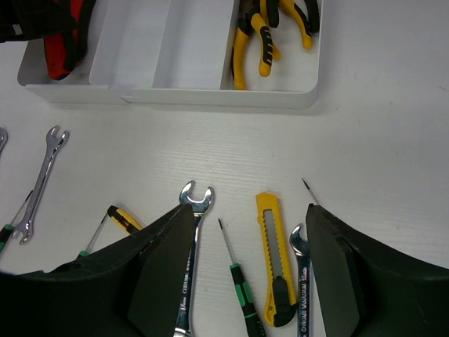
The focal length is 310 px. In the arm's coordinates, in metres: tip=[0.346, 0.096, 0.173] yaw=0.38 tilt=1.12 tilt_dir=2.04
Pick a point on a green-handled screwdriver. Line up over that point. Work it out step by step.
Green-handled screwdriver: pixel (239, 282)
Going straight down, the gripper lands at: (280, 231)
Gap right in the image ≈ -0.042 m
Gap up in the image ≈ -0.048 m
Image right, in the arm's axes = (cos(yaw), sin(yaw)) = (cos(0.38), sin(0.38)) = (0.929, 0.371)
Image up, in the arm's axes = (-sin(yaw), cos(yaw)) = (-0.371, 0.929)
Move = gap right × image right + gap up × image up = -0.042 × (0.929, 0.371) + (-0.048) × (-0.371, 0.929) = (-0.021, -0.060) m
Goal = tip + move = (0.346, 0.096) + (-0.021, -0.060) = (0.325, 0.036) m
Length of the move = √((-0.021)² + (-0.060)²) = 0.064 m
Lined up before the move (within 0.02 m)? 0.064 ≥ 0.02, so no
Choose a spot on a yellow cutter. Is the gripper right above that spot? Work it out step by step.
Yellow cutter: pixel (272, 255)
Going straight down, the gripper lands at: (280, 231)
Gap right in the image ≈ -0.009 m
Gap up in the image ≈ -0.023 m
Image right, in the arm's axes = (cos(yaw), sin(yaw)) = (cos(0.38), sin(0.38)) = (0.929, 0.371)
Image up, in the arm's axes = (-sin(yaw), cos(yaw)) = (-0.371, 0.929)
Move = gap right × image right + gap up × image up = -0.009 × (0.929, 0.371) + (-0.023) × (-0.371, 0.929) = (0.000, -0.025) m
Goal = tip + move = (0.346, 0.096) + (0.000, -0.025) = (0.346, 0.071) m
Length of the move = √(0.000² + (-0.025)²) = 0.025 m
Lined up (within 0.02 m)? 0.025 ≥ 0.02, so no
